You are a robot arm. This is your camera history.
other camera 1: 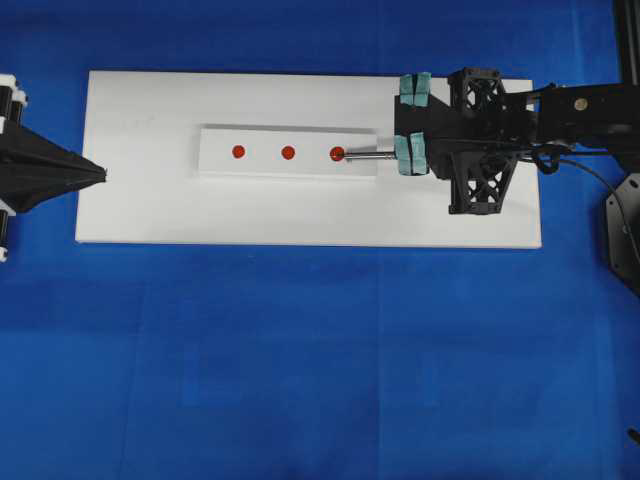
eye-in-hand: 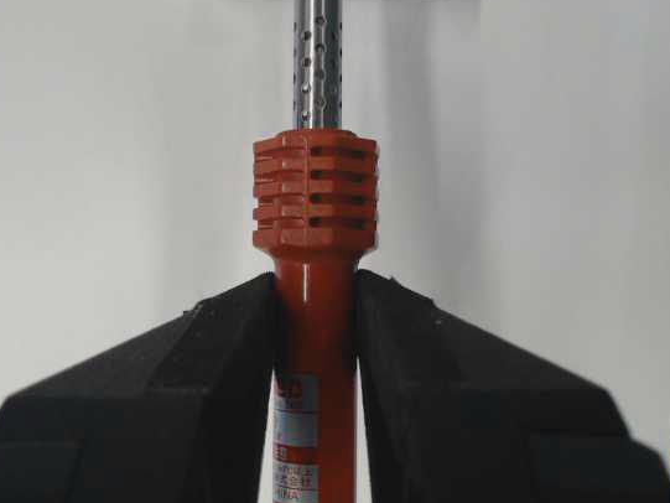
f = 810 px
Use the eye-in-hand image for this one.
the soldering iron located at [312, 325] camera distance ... 149 millimetres
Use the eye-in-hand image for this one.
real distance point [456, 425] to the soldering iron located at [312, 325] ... 73 millimetres
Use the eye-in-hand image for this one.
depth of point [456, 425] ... 78 millimetres
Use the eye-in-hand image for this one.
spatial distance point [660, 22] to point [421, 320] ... 140 millimetres
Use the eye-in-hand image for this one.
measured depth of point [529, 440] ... 77 millimetres
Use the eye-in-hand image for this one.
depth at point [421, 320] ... 116 millimetres
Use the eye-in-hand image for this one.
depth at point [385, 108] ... 209 millimetres
